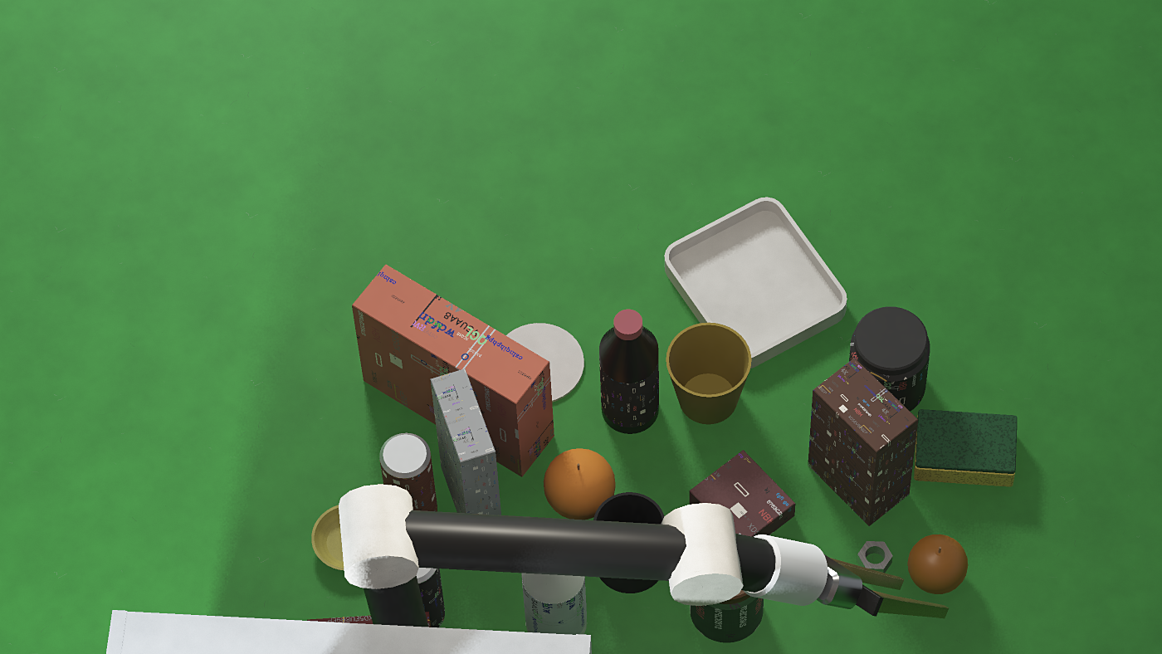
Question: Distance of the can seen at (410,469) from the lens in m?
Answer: 3.79 m

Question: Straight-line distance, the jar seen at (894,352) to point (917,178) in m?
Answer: 0.30 m

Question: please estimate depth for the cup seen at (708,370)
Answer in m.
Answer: 3.98 m

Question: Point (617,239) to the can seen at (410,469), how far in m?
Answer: 0.43 m

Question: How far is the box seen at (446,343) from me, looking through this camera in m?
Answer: 3.83 m

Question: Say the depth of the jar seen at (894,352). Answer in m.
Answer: 3.88 m

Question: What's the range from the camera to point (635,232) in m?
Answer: 4.08 m

